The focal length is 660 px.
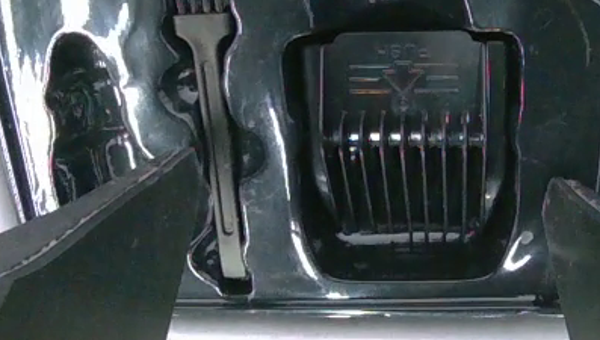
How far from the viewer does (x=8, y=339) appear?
0.276ft

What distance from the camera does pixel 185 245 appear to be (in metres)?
0.153

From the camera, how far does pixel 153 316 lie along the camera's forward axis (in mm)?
134

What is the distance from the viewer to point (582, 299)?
0.121m

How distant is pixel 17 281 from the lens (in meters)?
0.089
